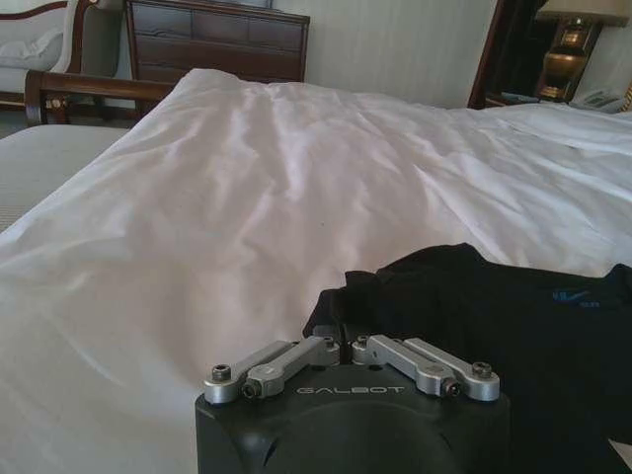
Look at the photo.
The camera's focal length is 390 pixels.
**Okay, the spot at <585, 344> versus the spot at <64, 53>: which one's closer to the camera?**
the spot at <585, 344>

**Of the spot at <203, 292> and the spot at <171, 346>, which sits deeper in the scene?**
the spot at <203, 292>

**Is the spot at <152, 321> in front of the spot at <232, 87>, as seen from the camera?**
yep

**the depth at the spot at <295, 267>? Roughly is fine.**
0.34 metres

